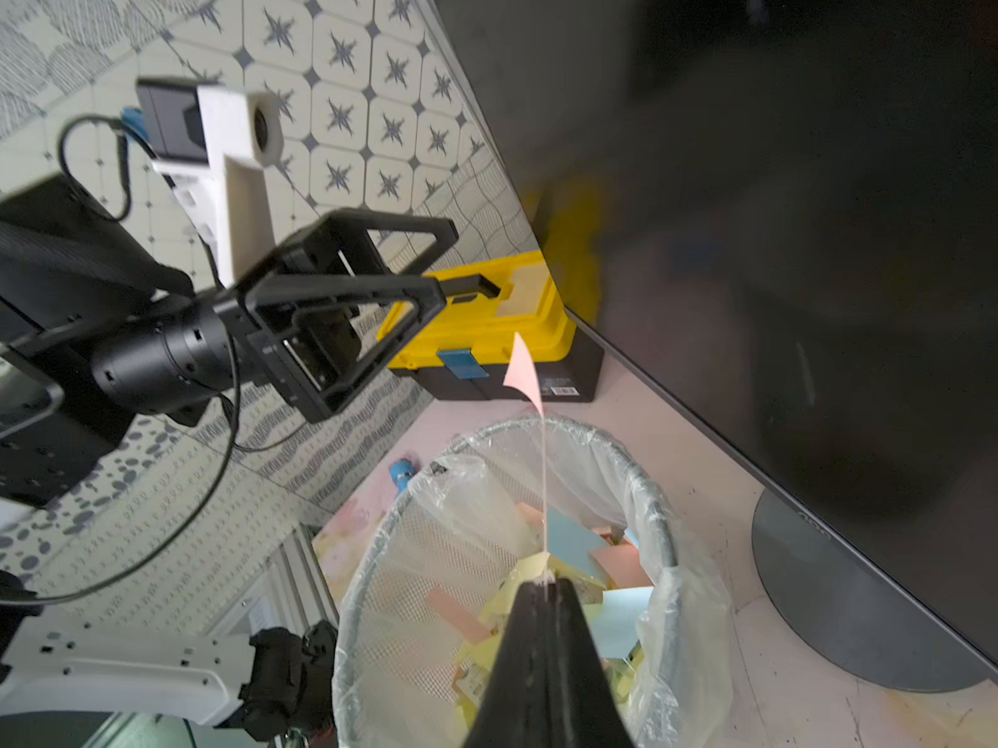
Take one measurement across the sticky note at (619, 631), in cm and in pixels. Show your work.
Physical size ≈ 5.3 cm
Opposite edges: (616, 590), (622, 658)
Size in pixels = √((622 - 616)² + (658 - 590)²) = 68 px
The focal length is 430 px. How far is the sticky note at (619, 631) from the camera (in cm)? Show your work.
Depth = focal length · physical size / size in pixels = 430 · 5.3 / 68 = 33.5 cm
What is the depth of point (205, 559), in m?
0.714
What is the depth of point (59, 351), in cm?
22.7
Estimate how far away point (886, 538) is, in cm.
22.5
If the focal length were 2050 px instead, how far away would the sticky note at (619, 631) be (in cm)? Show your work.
Depth = focal length · physical size / size in pixels = 2050 · 5.3 / 68 = 159.8 cm
